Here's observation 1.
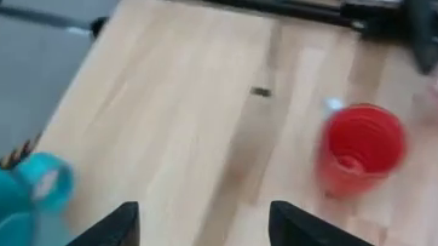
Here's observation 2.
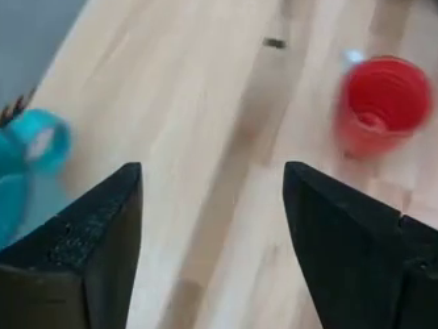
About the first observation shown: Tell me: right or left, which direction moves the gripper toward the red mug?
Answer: right
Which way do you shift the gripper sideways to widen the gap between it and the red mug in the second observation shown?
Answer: left
